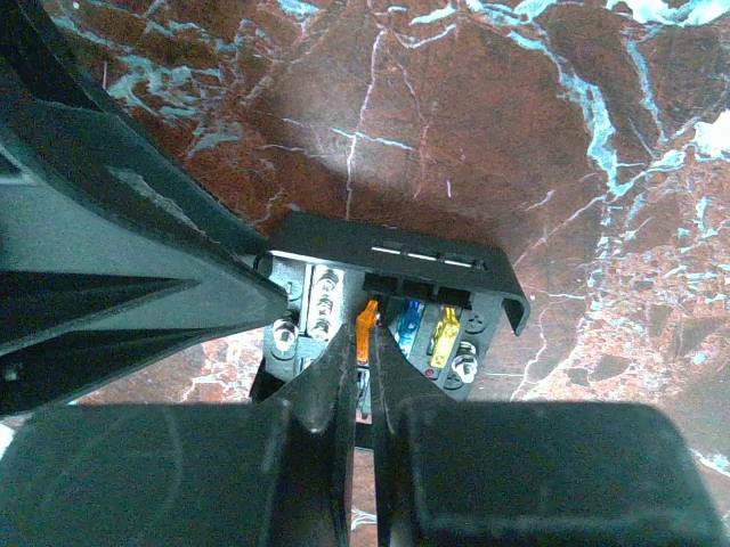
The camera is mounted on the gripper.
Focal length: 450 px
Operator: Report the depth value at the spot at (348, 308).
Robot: Approximately 6.0 in.
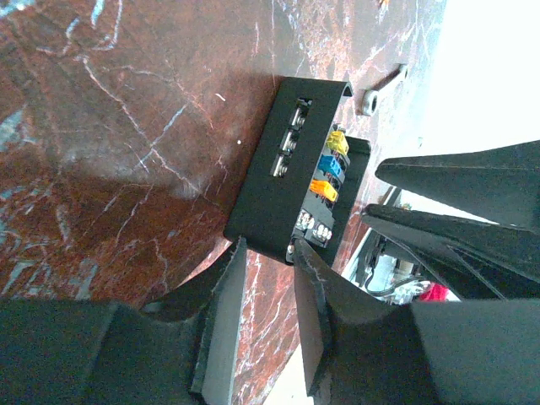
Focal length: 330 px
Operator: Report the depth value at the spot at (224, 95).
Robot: Approximately 5.0 in.
